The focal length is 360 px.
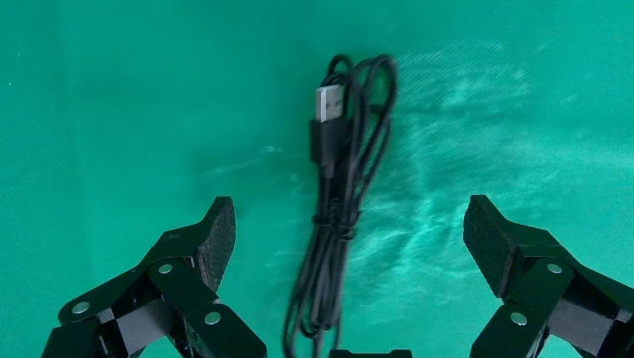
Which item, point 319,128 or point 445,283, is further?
point 445,283

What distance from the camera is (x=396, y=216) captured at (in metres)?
0.15

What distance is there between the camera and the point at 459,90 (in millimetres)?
144

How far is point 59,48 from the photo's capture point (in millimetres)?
127

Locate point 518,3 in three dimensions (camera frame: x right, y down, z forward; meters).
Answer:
(0.078, -0.068, 0.138)

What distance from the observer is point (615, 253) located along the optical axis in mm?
168

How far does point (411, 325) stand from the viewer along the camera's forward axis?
16.8cm

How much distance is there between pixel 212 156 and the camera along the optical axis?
141 millimetres

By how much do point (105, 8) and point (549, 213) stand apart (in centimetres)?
19.5

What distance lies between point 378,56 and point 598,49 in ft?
0.31

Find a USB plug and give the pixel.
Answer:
(330, 102)

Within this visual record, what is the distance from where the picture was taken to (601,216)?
0.16 metres

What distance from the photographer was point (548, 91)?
147 mm

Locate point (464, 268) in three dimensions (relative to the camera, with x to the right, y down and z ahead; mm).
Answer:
(68, 41, 163)

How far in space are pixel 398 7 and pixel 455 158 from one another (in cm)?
6.4

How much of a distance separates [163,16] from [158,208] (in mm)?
70
